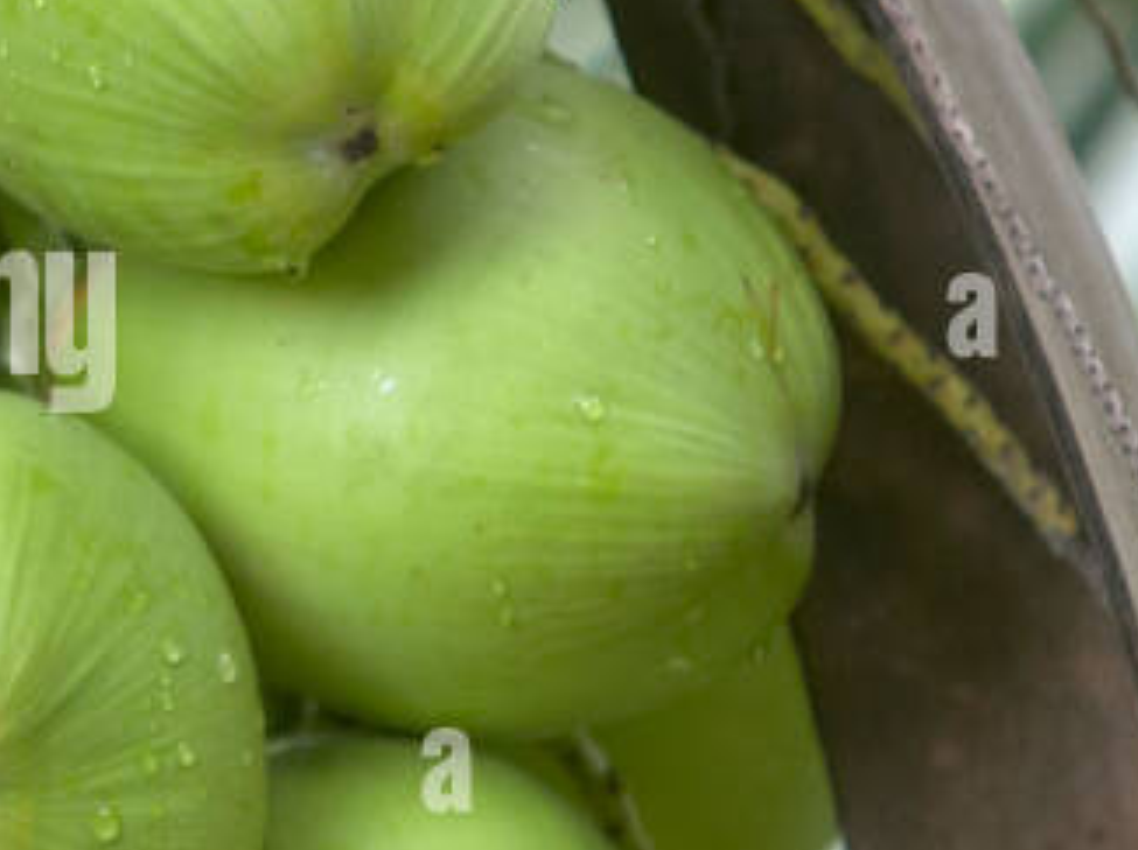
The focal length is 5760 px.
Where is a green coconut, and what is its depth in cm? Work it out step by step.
Position in the image: (498, 421)
Endpoints: (187, 498), (831, 334)
Size in the image = sqrt((831 - 187)^2 + (498 - 334)^2) = 665 px
Real size: about 18.5 cm
Distance from the camera = focal length * real size / size in the image = 5760 * 18.5 / 665 = 160.2 cm
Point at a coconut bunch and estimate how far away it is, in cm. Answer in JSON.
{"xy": [61, 617], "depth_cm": 154.4}
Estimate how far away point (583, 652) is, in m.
1.606
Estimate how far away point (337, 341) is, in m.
1.606
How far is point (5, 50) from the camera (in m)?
1.568
